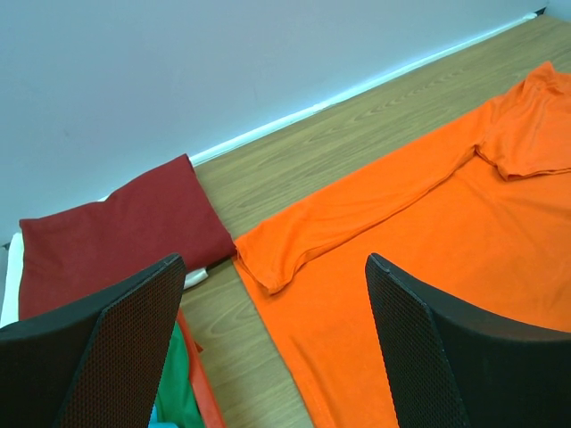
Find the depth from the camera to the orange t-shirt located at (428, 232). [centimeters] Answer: 44.0 cm
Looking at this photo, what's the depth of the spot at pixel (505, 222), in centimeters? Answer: 42.8 cm
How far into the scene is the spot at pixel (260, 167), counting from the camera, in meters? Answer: 0.585 m
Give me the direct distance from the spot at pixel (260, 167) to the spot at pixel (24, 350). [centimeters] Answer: 53.5 cm
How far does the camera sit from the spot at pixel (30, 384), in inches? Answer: 2.5 in
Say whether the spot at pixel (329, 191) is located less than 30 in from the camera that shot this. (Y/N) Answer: Y
